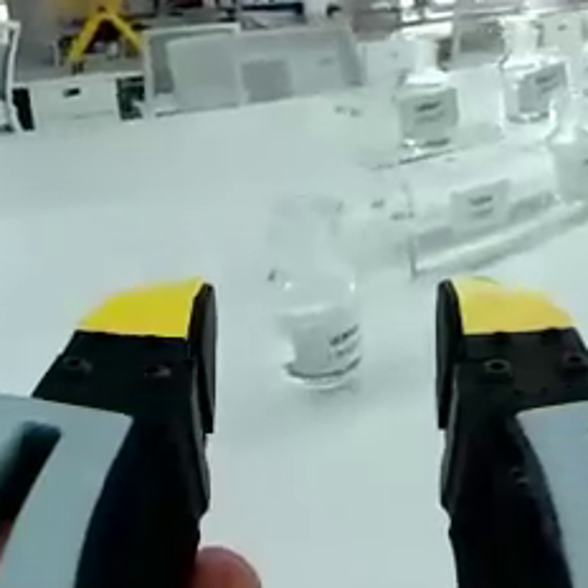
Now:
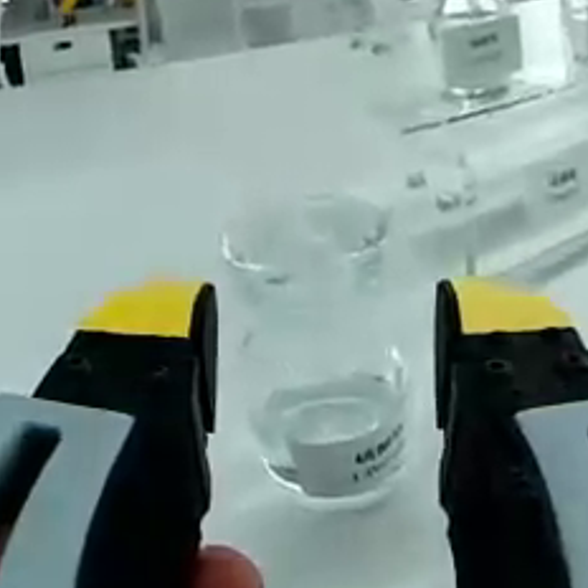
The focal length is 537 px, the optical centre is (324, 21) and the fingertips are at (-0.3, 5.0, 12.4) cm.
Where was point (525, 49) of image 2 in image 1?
[463, 111]
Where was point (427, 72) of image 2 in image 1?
[388, 128]
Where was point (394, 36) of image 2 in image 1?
[364, 102]
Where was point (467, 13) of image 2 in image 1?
[419, 85]
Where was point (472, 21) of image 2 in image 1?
[422, 91]
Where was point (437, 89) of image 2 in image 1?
[394, 140]
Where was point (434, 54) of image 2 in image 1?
[394, 115]
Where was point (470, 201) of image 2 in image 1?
[414, 217]
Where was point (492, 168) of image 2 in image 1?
[432, 196]
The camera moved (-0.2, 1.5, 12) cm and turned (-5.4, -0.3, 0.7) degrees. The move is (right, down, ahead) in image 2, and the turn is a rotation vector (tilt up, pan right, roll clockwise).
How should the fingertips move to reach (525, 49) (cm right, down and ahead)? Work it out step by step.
In image 1: (463, 111)
Lens distortion: small
With the camera's turn undone = (463, 111) rotated by (5.4, 0.3, -0.7) degrees = (465, 58)
Disparity in x = 465 - 525 = -60 px
Pixels from centre = 465 - 324 = 141 px
Depth = (focal length * move right - pixels from centre * move ahead) / disparity = (537 * (-0.2) - 141 * 12) / (-60) = (-107.4 - 1692) / (-60) = -1799.4 / (-60) = 30.0 cm
Right of the camera ≈ 11.9 cm
Down from the camera ≈ 1.6 cm
From the fingertips = (right, down, depth) - fingertips = (11.9, 1.6, 30.0) - (-0.3, 5.0, 12.4) = (12.2, -3.4, 17.6) cm
Would the fingertips close on that exact spot? no
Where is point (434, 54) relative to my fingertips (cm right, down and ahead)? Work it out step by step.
In image 1: (394, 115)
Lens distortion: small
With the camera's turn undone = (394, 115) rotated by (5.4, 0.3, -0.7) degrees = (397, 63)
Disparity in x = 397 - 434 = -37 px
Pixels from centre = 397 - 324 = 73 px
Depth = (focal length * move right - pixels from centre * move ahead) / disparity = (537 * (-0.2) - 73 * 12) / (-37) = (-107.4 - 876) / (-37) = -983.4 / (-37) = 26.6 cm
Right of the camera ≈ 5.6 cm
Down from the camera ≈ 1.7 cm
From the fingertips = (right, down, depth) - fingertips = (5.6, 1.7, 26.6) - (-0.3, 5.0, 12.4) = (5.9, -3.3, 14.2) cm
Would the fingertips close on that exact spot? no
